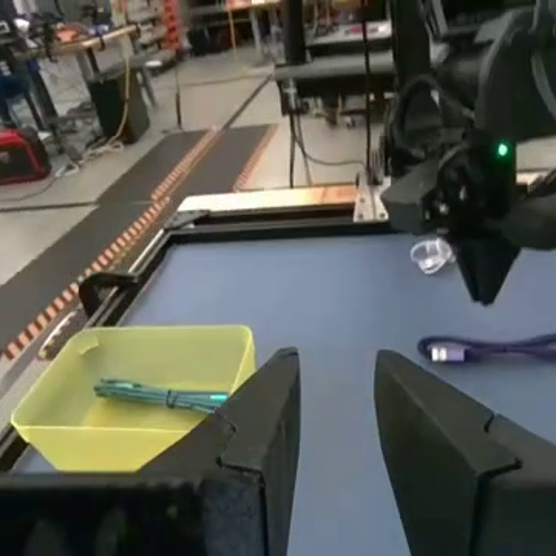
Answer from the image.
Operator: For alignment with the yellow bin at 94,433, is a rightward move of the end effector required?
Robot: No.
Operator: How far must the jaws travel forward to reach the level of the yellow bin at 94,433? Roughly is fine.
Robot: 23 centimetres.
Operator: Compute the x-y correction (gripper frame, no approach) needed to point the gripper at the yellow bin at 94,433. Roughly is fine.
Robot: 17 centimetres to the left, then 19 centimetres down.
